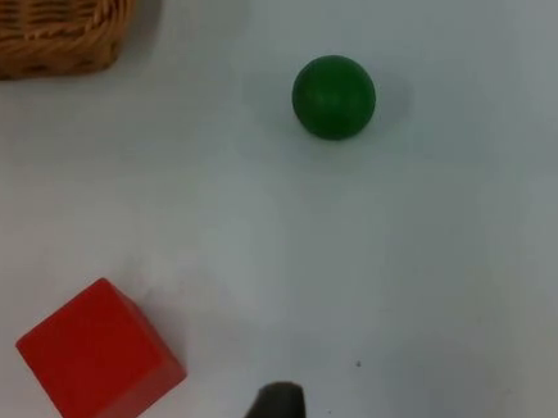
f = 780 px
[INFO] the green ball grasp width: 4 cm
[INFO] the red cube depth from viewpoint: 34 cm
[INFO] the basket range from camera: 37 cm
